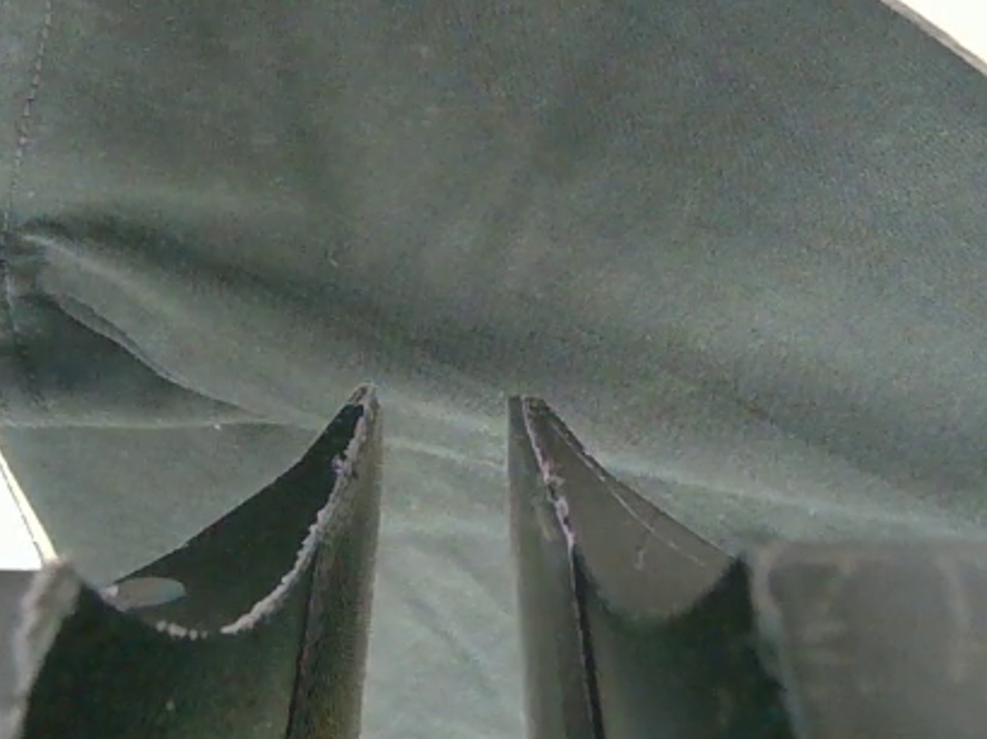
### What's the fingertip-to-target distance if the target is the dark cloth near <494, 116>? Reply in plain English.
I'd put it at 4.6 centimeters.

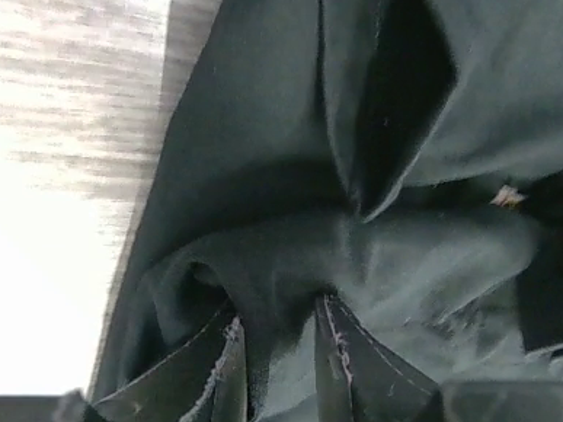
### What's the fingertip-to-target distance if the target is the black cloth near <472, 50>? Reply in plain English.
I'd put it at 8.4 centimeters.

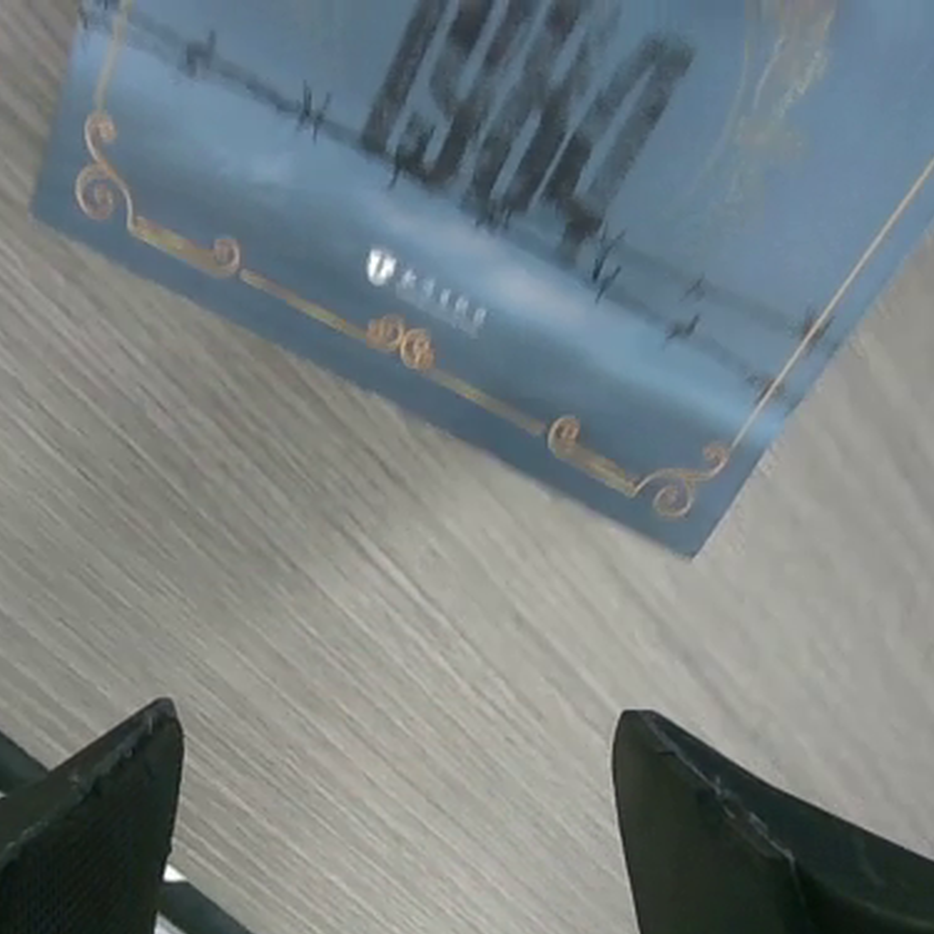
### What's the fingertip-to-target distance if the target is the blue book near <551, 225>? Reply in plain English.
I'd put it at 9.2 centimeters.

